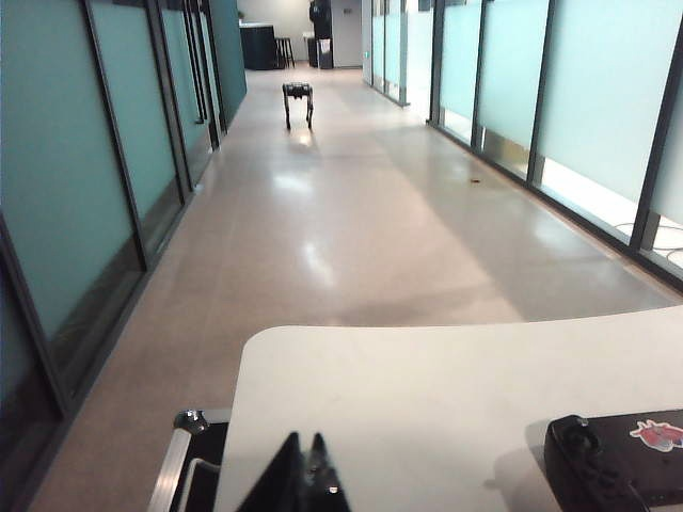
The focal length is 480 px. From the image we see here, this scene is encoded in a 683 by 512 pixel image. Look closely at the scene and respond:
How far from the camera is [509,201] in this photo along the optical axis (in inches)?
120.05

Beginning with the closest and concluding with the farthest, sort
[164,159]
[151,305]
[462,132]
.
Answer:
1. [151,305]
2. [164,159]
3. [462,132]

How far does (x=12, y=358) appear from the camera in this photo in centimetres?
116.3

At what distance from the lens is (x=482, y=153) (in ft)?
12.752

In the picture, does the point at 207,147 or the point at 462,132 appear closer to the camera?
the point at 207,147

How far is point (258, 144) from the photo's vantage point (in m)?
4.559

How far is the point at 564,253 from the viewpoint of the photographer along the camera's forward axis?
93.08 inches

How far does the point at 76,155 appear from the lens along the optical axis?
160.1cm

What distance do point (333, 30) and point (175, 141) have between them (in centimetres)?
428.6

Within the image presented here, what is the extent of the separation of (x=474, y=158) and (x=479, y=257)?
73.01 inches

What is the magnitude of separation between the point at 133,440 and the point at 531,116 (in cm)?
282.8

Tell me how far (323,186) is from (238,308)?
161.4 centimetres

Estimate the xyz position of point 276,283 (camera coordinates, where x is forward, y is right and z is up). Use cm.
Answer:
(217.1, -33.1, -11.6)

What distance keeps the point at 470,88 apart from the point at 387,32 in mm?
2424

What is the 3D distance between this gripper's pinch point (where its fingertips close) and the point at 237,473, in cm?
36.9

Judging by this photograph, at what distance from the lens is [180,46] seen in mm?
3212

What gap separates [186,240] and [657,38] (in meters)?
2.389

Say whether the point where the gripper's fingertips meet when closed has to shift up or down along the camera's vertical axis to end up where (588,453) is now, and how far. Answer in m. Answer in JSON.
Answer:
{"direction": "down", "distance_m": 0.116}

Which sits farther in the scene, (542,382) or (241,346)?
(241,346)

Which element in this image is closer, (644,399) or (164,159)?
(644,399)

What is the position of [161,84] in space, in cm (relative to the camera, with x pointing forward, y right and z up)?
(273.2, -106.0, 96.9)

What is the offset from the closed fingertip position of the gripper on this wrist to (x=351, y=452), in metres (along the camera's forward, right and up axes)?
(0.343, 0.010, -0.139)

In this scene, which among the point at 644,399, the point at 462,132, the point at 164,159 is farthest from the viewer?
the point at 462,132

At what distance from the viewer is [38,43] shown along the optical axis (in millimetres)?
1391

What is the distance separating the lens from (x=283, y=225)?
2.774m

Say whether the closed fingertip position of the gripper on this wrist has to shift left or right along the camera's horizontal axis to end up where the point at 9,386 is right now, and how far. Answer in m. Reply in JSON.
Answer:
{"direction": "left", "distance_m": 0.797}

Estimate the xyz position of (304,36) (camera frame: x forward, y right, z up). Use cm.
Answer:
(650.6, -61.5, 295.2)
